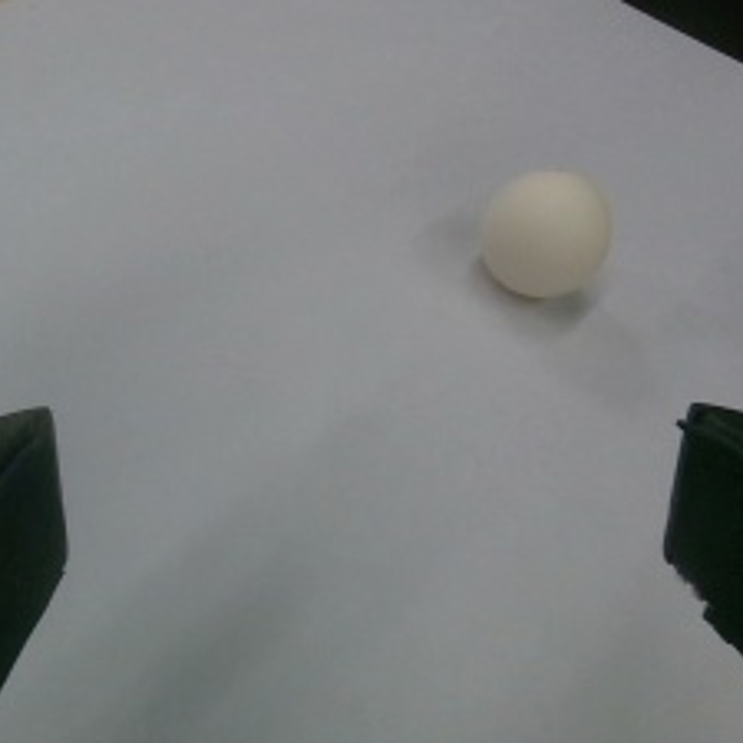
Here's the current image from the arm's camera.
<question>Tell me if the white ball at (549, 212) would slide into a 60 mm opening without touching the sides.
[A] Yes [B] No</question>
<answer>A</answer>
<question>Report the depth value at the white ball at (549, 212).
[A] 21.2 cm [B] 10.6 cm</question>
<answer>A</answer>
